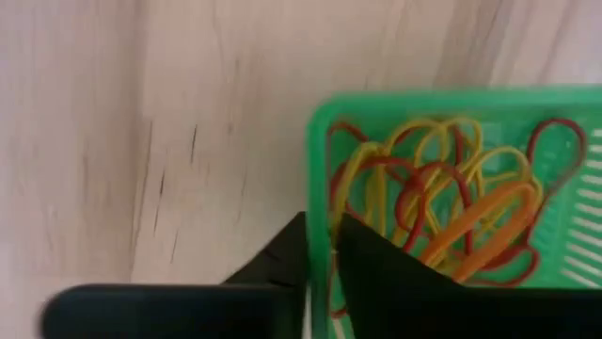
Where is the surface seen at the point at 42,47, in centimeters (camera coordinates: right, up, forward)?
(-9.0, 4.4, 10.7)

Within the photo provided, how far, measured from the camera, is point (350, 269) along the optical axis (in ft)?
0.28

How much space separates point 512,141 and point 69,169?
0.608 feet

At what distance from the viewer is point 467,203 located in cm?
12.9

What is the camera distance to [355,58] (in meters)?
0.12

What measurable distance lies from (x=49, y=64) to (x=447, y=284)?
5.58 inches

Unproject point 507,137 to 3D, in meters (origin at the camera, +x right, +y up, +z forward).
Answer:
(0.092, 0.015, 0.133)

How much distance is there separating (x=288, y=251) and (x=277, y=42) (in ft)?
0.27

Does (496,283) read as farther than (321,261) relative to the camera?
Yes

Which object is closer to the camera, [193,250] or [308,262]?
[308,262]

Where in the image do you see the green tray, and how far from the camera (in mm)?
(451, 104), 126 mm

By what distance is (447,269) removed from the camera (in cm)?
13.5

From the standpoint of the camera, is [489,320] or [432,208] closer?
[489,320]

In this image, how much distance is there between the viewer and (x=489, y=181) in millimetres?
135

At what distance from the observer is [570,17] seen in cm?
12.9

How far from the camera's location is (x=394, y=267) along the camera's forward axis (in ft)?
0.22

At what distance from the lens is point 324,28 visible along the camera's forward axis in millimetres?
117

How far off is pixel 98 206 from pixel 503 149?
17.2 cm
